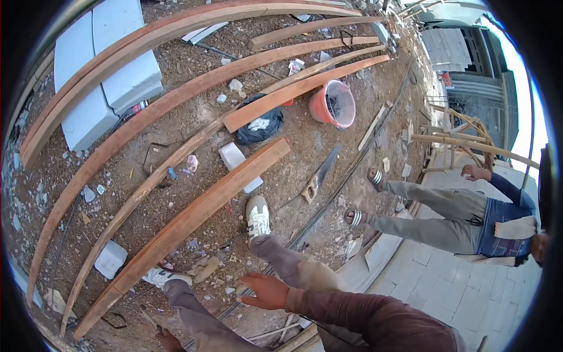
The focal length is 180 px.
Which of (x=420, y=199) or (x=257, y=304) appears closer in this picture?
(x=257, y=304)

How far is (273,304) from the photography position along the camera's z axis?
0.34 metres

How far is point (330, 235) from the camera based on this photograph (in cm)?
120.7

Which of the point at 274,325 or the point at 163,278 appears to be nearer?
the point at 163,278

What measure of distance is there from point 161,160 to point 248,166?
335mm

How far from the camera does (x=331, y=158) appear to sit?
1.02m

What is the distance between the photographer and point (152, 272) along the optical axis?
590 mm

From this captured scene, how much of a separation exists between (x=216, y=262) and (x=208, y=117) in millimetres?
635

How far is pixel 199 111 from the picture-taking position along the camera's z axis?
1.956 feet

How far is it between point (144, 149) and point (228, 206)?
1.417ft

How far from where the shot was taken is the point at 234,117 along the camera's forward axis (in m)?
0.58

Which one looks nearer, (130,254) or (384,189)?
(130,254)

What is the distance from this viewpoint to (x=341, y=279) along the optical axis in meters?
1.31

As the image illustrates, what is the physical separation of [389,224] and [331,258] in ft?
1.68

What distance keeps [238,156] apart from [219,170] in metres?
0.11

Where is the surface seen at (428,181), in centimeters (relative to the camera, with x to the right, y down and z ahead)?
(247.0, -13.2, 218.9)

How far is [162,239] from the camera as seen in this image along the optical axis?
0.51 metres

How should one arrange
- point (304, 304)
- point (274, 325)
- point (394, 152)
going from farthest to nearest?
1. point (394, 152)
2. point (274, 325)
3. point (304, 304)

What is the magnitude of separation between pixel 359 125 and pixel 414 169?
1.63 m

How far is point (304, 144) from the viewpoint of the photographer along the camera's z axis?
0.89 metres

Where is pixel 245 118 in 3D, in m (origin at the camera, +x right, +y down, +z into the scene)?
(-0.112, -0.250, 0.599)

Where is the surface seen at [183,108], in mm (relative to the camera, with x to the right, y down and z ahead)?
(-351, -303, 559)

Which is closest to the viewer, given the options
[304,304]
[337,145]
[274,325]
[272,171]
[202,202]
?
[304,304]
